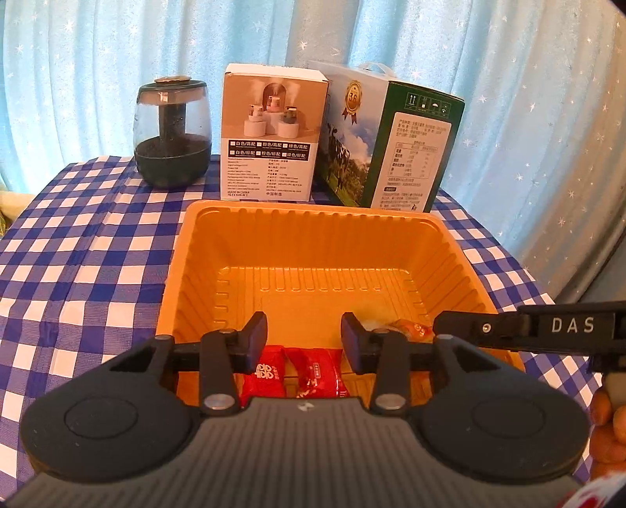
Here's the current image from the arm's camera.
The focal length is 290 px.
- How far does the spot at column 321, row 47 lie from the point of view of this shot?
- ~18.0 inches.
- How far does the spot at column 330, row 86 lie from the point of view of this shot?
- ~15.3 inches.
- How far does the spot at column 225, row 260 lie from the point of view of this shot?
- ~11.5 inches.
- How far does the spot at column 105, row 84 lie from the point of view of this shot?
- ~21.4 inches.
